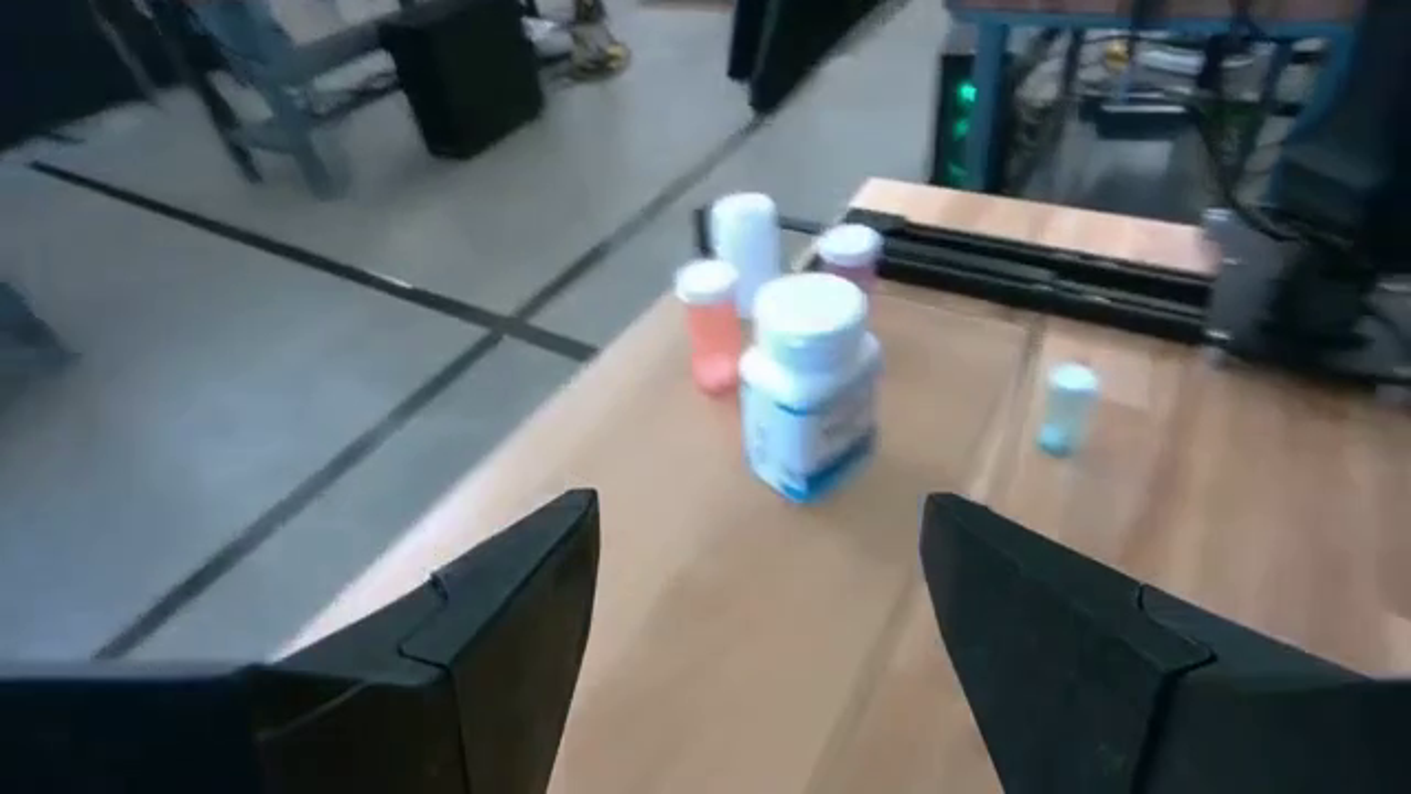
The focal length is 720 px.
> Give your best guess for how wide the white bottle at (810, 365) is. (Unit: meters) A rough figure will do.
0.05
> How long is the white bottle at (810, 365) from one end to the other (meters)? A rough figure will do.
0.09
